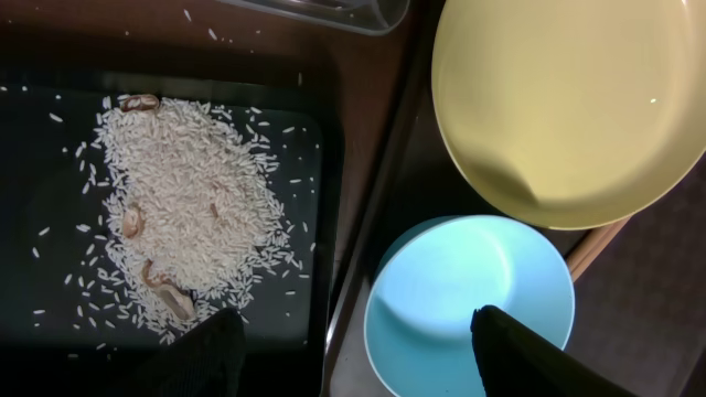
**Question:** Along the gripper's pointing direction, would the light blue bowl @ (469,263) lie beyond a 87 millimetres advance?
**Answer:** yes

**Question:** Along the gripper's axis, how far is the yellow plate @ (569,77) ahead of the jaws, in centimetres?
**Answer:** 15.9 centimetres

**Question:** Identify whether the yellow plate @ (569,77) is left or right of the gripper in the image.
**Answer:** right

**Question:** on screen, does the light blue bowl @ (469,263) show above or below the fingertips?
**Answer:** above

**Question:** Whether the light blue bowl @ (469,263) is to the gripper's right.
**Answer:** yes

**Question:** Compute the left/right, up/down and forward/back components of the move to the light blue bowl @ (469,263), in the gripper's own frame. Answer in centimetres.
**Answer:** 7.5 centimetres right, 6.9 centimetres down, 12.2 centimetres forward

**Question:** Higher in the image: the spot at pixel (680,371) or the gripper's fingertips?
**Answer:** the gripper's fingertips

